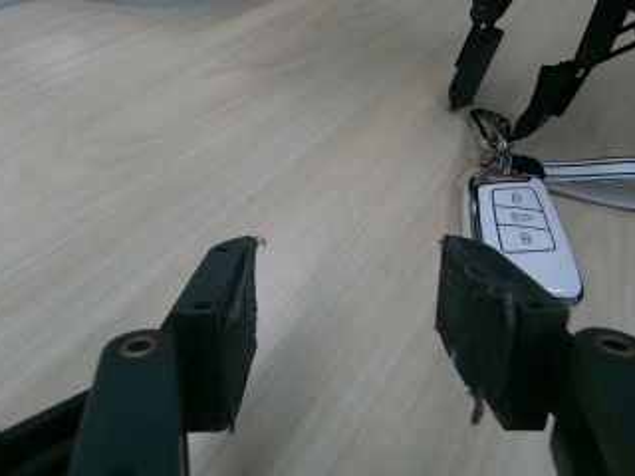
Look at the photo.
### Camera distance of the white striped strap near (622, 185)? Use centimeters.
21.6 cm.

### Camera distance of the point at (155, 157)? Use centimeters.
17.5 cm.

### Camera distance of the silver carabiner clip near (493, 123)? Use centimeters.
22.8 cm.

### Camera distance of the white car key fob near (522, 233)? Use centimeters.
16.5 cm.

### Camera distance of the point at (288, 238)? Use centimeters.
16.3 cm.

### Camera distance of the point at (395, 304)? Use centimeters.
15.5 cm.

